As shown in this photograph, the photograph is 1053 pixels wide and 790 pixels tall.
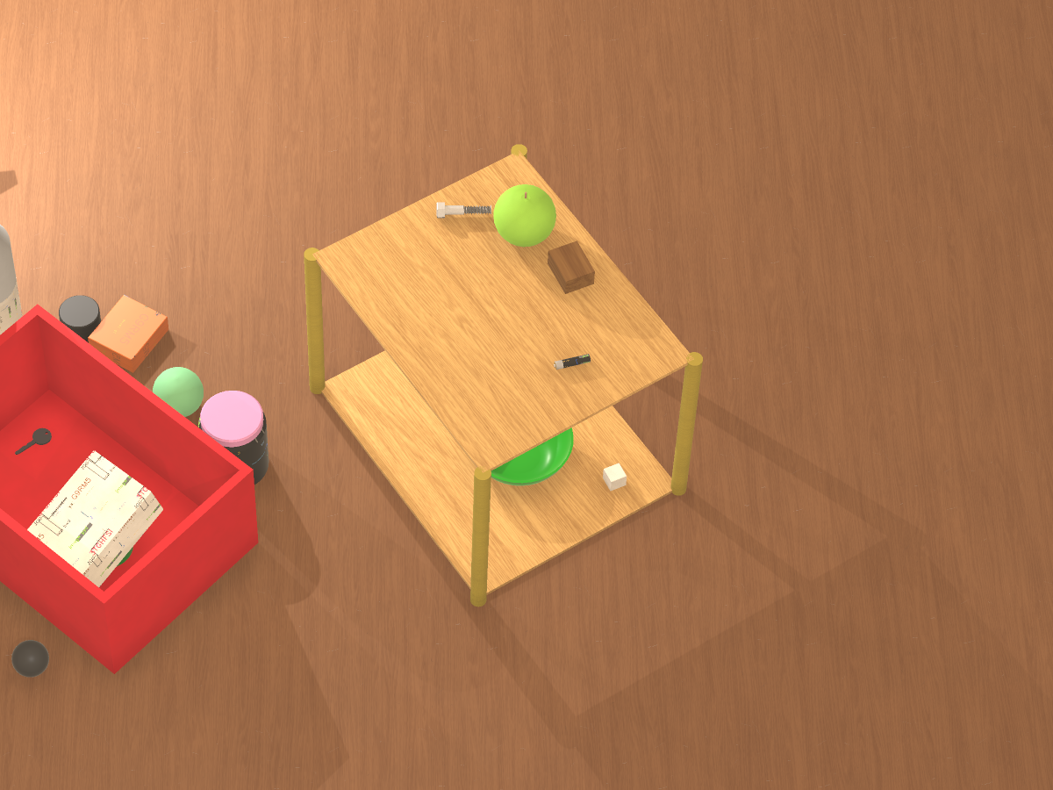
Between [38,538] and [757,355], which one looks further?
[757,355]

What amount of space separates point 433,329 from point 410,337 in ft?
0.104

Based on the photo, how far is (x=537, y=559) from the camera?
4.179 metres

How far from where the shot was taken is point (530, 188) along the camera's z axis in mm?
4070

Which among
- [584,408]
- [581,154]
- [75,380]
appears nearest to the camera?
[584,408]

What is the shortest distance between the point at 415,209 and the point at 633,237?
456 mm

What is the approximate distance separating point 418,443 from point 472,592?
0.252 metres

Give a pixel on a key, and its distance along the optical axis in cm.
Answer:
[37, 439], 426.1 cm

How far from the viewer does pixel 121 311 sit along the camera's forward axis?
14.278ft

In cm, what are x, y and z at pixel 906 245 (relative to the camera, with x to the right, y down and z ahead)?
(52.3, -20.6, 449.3)

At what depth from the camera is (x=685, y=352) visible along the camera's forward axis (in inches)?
158.19

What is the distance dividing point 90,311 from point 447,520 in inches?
22.28

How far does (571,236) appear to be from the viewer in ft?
13.501

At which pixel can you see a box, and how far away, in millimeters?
(96, 518), 4092 millimeters

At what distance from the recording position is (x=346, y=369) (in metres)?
4.346

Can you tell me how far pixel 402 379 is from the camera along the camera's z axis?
433.3cm

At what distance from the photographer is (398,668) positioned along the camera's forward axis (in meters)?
4.088

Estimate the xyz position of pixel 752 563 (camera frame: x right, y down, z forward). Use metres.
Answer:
(0.290, 0.216, 4.192)

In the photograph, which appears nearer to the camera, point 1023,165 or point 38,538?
point 38,538
